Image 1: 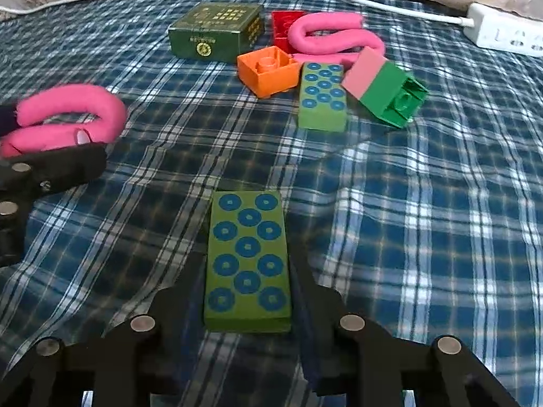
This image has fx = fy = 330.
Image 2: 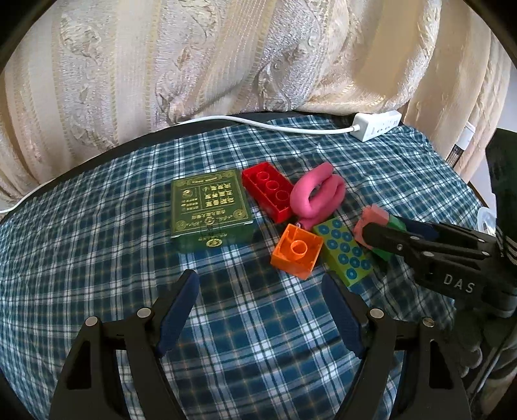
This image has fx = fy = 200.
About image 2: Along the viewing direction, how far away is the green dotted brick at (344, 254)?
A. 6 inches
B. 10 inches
A
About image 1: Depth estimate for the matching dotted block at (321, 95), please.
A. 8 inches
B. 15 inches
A
